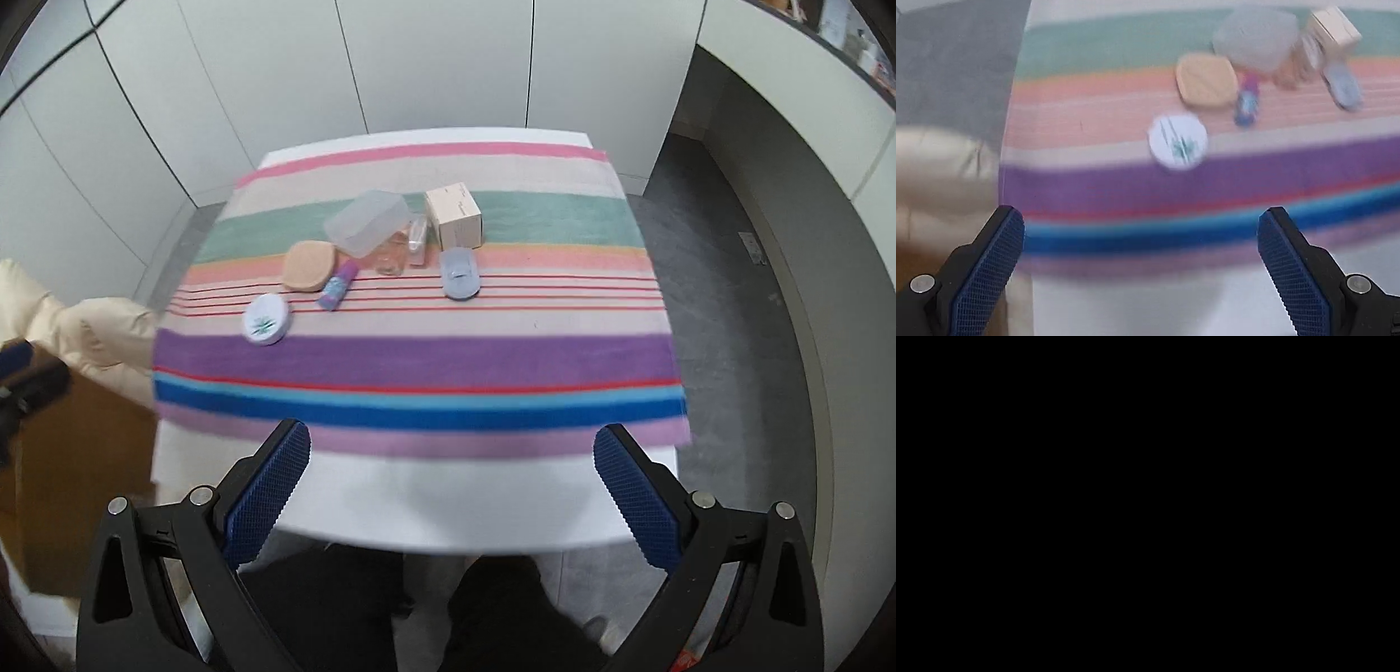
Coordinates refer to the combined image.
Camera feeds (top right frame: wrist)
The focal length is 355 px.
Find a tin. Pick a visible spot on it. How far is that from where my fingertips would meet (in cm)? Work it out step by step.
Where the fingertips would meet: pixel (1138, 211), depth ≈ 13.1 cm
Tin: pixel (1178, 141), depth ≈ 33.1 cm
Ahead = object depth - fingertip depth = 33.1 - 13.1 = 20.0 cm
Right of the fingertips ≈ 3.7 cm
Down from the fingertips ≈ -1.4 cm
Distance = √(ahead² + right² + down²) = √(20.0² + 3.7² + (-1.4)²) = 20.4 cm
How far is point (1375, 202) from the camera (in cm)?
30.1
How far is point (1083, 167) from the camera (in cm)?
34.1
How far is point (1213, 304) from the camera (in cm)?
27.6
